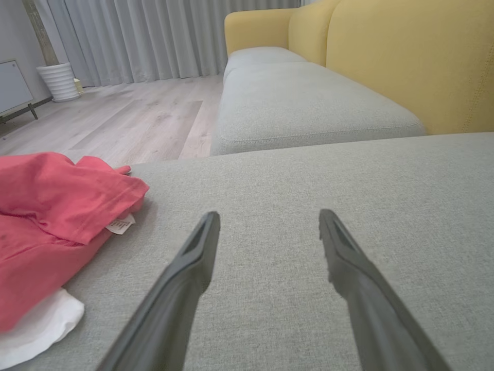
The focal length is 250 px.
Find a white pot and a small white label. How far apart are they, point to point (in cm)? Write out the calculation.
White pot: pixel (55, 73), depth ≈ 258.4 cm
Small white label: pixel (120, 224), depth ≈ 26.2 cm
Offset in the image plane ≈ 249.5 cm
Depth offset = 258.4 - 26.2 = 232.2 cm
Total distance = √(offset in the image plane² + depth offset²) = √(249.5² + 232.2²) = 340.8 cm
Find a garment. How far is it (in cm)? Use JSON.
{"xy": [28, 210], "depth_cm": 22.5}
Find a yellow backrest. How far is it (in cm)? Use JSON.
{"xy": [481, 62], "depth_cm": 52.3}
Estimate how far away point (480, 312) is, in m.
0.180
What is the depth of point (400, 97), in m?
0.795
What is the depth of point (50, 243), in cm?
21.0
